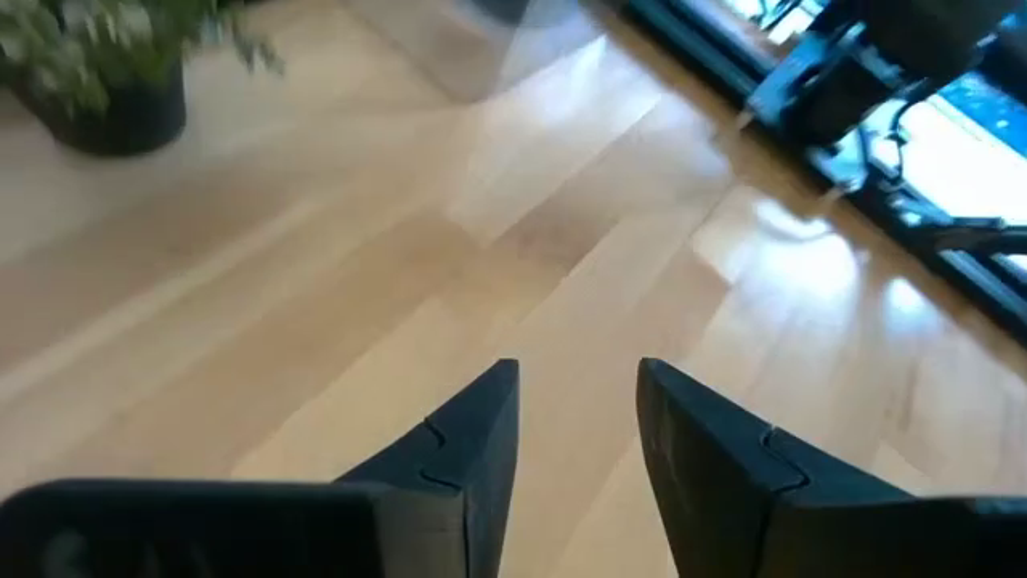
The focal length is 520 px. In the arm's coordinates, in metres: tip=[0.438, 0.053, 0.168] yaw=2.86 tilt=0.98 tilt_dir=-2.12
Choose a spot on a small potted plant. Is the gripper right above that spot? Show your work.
Small potted plant: at (93, 53)
Spot straight below the gripper: (412, 518)
Error right in the image ≈ -0.137 m
Error up in the image ≈ 0.108 m
Image right, in the arm's axes = (cos(yaw), sin(yaw)) = (cos(2.86), sin(2.86)) = (-0.961, 0.278)
Image up, in the arm's axes = (-sin(yaw), cos(yaw)) = (-0.278, -0.961)
Move = error right · image right + error up · image up = -0.137 · (-0.961, 0.278) + 0.108 · (-0.278, -0.961) = (0.102, -0.142) m
Target = tip + move = (0.438, 0.053) + (0.102, -0.142) = (0.540, -0.089) m
Length of the move = √(0.102² + (-0.142)²) = 0.175 m
Lined up (within 0.02 m)? 0.175 ≥ 0.02, so no
